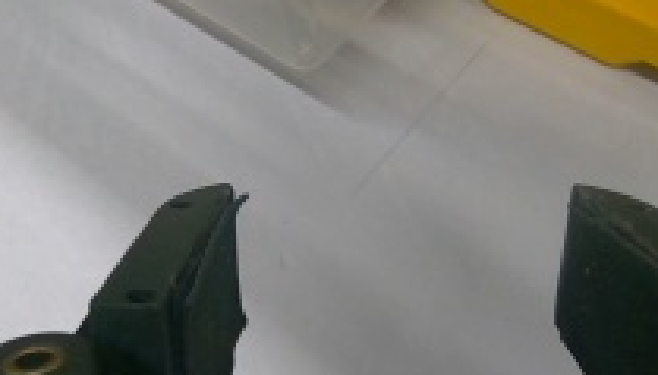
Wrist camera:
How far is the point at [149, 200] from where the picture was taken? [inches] About 8.5 in from the camera.
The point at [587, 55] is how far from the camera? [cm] It's roughly 23.3 cm from the lens.
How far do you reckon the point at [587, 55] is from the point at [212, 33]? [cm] It's about 13.3 cm.
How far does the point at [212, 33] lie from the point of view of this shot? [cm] About 25.4 cm.
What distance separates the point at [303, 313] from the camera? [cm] It's about 19.1 cm away.
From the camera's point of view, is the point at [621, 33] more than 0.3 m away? no
